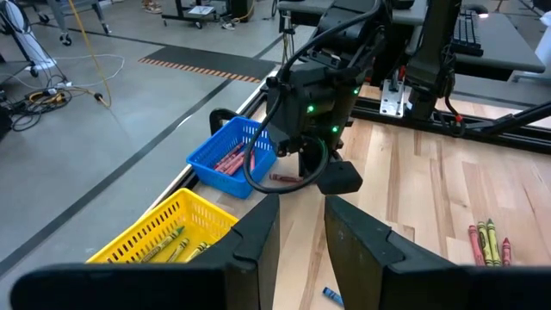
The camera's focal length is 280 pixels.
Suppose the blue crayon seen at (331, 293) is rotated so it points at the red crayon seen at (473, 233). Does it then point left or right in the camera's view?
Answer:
right
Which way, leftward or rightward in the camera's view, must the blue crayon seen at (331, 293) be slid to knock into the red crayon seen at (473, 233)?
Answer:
rightward
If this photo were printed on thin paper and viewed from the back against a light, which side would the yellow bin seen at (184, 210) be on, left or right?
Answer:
right
